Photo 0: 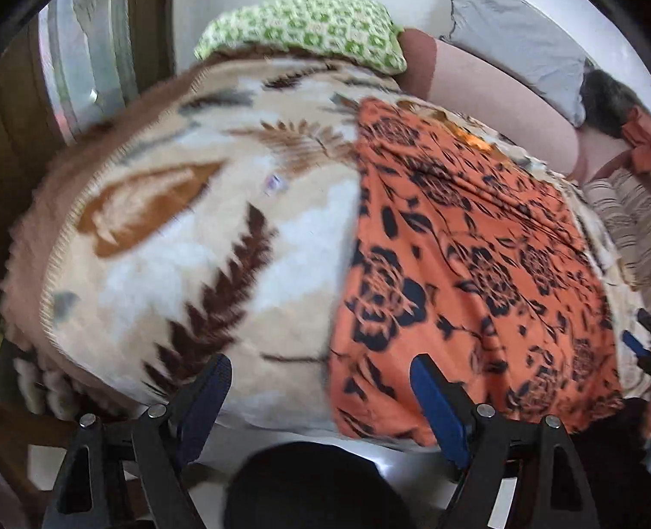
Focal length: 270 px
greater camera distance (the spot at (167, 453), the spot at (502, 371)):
The spot at (502, 371)
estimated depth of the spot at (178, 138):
26.4 centimetres
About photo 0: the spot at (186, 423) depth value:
6.0 centimetres
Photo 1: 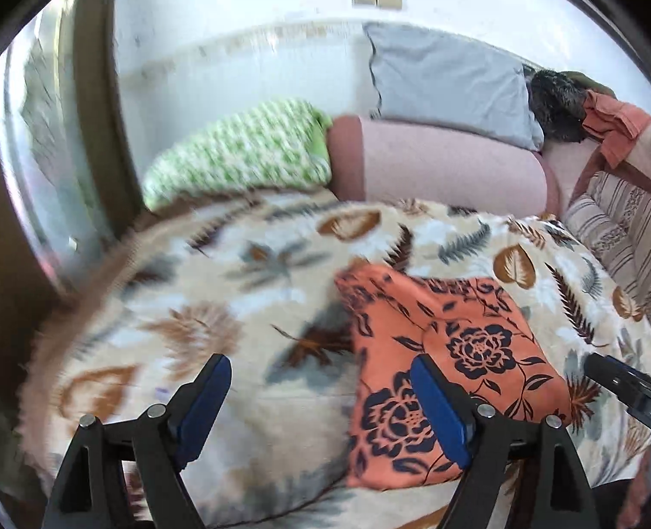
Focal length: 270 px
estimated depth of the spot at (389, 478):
12.9 centimetres
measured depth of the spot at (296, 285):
38.9 centimetres
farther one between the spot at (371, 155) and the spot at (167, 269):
The spot at (371, 155)
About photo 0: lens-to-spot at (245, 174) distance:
23.4 centimetres
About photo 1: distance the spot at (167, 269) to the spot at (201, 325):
18.7 centimetres
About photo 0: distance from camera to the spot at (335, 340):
15.7 centimetres
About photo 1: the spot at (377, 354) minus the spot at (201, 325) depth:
-10.7 centimetres
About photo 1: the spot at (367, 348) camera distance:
21.4 centimetres
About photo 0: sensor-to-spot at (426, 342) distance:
16.3 centimetres
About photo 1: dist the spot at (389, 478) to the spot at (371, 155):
67.9 centimetres
